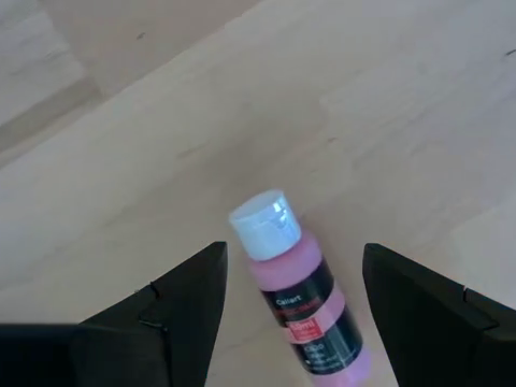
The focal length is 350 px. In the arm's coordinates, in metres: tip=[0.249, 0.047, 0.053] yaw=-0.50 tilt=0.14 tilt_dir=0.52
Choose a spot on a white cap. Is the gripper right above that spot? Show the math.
White cap: at (264, 224)
Going straight down, the gripper lands at: (280, 221)
Offset right in the image ≈ -0.006 m
Offset up in the image ≈ -0.001 m
Image right, in the arm's axes = (cos(yaw), sin(yaw)) = (cos(-0.50), sin(-0.50)) = (0.878, -0.479)
Image up, in the arm's axes = (-sin(yaw), cos(yaw)) = (0.479, 0.878)
Move = offset right · image right + offset up · image up = -0.006 · (0.878, -0.479) + (-0.001) · (0.479, 0.878) = (-0.006, 0.002) m
Target = tip + move = (0.249, 0.047) + (-0.006, 0.002) = (0.243, 0.049) m
Distance to move = √((-0.006)² + 0.002²) = 0.006 m
Lined up (within 0.02 m)? 0.006 < 0.02, so yes
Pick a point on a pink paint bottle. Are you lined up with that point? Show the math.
Pink paint bottle: at (299, 301)
Going straight down, the gripper lands at: (280, 221)
Offset right in the image ≈ 0.009 m
Offset up in the image ≈ -0.035 m
Image right, in the arm's axes = (cos(yaw), sin(yaw)) = (cos(-0.50), sin(-0.50)) = (0.878, -0.479)
Image up, in the arm's axes = (-sin(yaw), cos(yaw)) = (0.479, 0.878)
Move = offset right · image right + offset up · image up = 0.009 · (0.878, -0.479) + (-0.035) · (0.479, 0.878) = (-0.009, -0.035) m
Target = tip + move = (0.249, 0.047) + (-0.009, -0.035) = (0.240, 0.012) m
Distance to move = √((-0.009)² + (-0.035)²) = 0.036 m
Lined up (within 0.02 m)? 0.036 ≥ 0.02, so no
